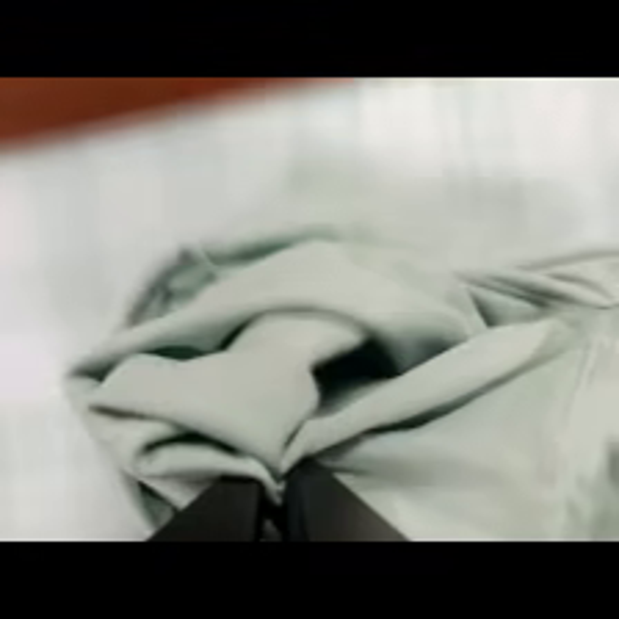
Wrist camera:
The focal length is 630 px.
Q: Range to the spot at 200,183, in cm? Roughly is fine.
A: 39 centimeters.
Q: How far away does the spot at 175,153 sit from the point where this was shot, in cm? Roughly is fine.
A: 40 centimeters.
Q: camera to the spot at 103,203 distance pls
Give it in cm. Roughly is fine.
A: 40 centimeters.
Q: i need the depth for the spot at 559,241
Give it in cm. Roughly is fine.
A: 36 centimeters.
